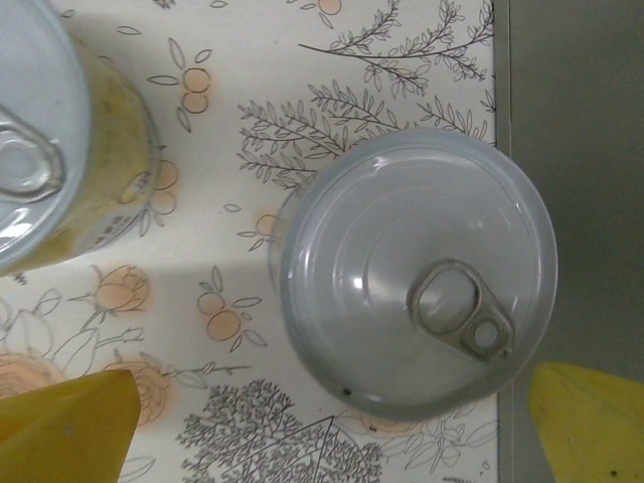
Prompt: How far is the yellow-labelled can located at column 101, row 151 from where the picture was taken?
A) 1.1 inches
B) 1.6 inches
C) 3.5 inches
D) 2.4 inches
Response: C

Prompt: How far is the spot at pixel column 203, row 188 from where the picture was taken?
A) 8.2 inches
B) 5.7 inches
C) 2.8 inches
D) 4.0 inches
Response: B

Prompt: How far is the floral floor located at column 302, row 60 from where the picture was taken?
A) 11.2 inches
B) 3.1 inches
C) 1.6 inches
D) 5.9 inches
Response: D

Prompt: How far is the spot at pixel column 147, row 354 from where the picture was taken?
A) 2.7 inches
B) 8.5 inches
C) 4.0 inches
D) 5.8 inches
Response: D

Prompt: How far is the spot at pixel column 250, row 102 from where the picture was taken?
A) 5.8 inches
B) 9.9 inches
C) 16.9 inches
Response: A

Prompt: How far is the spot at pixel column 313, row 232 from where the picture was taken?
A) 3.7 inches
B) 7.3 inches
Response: A

